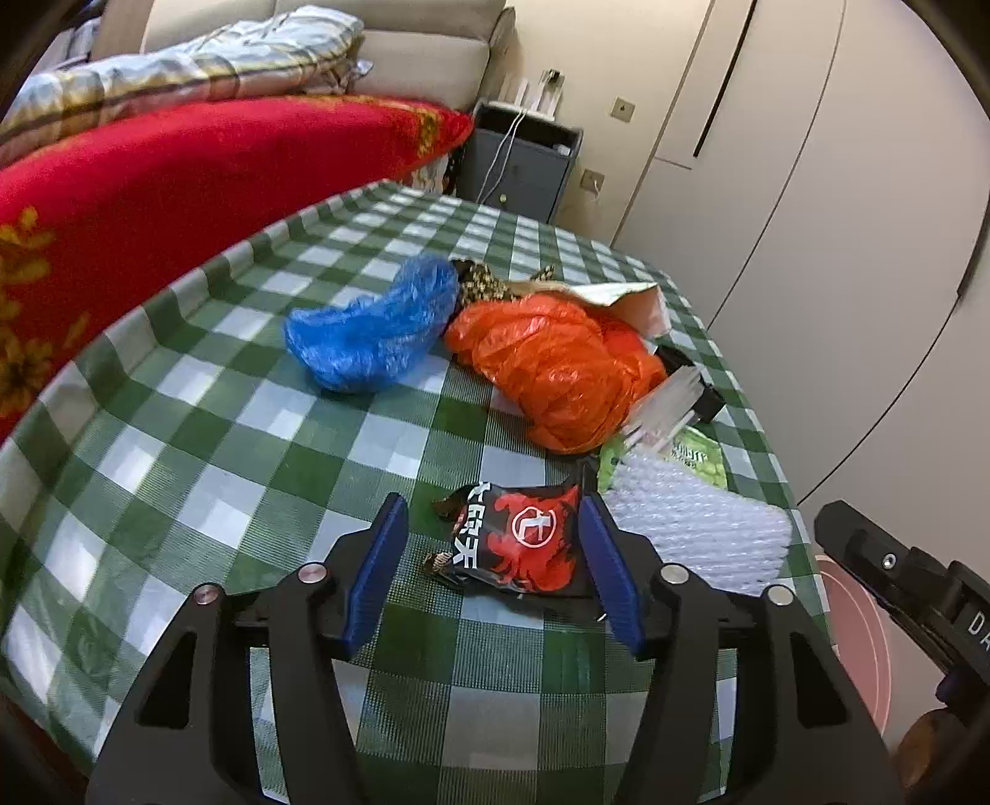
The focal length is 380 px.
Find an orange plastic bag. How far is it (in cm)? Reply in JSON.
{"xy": [548, 356], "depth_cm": 16.6}
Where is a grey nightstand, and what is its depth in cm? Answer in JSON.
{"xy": [544, 149], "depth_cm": 97.2}
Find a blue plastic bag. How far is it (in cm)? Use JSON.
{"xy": [359, 347], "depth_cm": 18.1}
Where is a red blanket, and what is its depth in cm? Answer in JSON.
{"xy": [239, 163], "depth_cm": 20.1}
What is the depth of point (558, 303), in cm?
18.2
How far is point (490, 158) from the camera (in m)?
0.989
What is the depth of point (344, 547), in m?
0.086
